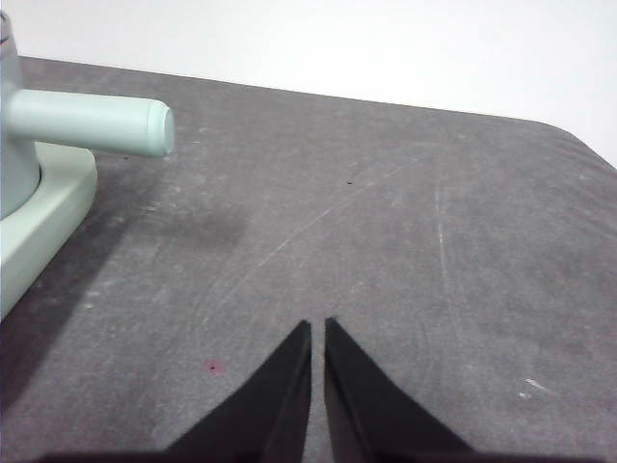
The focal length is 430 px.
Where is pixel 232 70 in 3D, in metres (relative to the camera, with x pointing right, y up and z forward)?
(-0.130, 0.248, 0.679)

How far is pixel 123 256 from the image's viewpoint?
12.30 inches

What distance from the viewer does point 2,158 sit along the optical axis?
232 millimetres

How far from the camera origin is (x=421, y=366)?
0.27 meters

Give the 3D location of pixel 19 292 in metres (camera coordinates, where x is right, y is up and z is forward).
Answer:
(-0.160, -0.034, 0.236)

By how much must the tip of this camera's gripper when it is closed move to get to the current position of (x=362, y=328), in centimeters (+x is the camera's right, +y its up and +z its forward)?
(3.0, -3.6, 16.4)

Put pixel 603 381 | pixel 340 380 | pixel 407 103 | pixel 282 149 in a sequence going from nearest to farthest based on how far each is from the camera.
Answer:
pixel 340 380 → pixel 603 381 → pixel 282 149 → pixel 407 103

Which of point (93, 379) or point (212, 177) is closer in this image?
point (93, 379)

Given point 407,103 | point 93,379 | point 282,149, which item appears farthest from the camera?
point 407,103

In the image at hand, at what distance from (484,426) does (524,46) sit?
0.62m

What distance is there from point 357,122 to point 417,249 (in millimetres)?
295

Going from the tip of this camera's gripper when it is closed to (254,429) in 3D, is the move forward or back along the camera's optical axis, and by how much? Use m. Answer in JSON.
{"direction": "back", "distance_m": 0.052}

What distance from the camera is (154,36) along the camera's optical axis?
649mm

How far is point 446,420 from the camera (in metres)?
0.24

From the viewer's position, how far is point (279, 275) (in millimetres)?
319

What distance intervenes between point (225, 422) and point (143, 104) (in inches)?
8.10

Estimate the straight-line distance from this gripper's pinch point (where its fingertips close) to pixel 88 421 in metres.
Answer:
0.15

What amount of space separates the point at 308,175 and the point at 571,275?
0.26 meters

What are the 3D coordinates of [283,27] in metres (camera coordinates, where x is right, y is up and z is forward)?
(-0.048, 0.301, 0.648)

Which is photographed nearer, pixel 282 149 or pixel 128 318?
pixel 128 318

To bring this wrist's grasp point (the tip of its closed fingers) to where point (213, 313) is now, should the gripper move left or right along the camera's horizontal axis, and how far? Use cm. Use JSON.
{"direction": "left", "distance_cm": 6.7}

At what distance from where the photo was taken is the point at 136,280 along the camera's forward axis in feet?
0.97

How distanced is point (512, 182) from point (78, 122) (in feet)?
1.50

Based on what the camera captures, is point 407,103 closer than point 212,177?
No

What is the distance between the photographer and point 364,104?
687 millimetres

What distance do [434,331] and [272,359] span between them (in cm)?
22.1

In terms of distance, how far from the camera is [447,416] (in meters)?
0.24
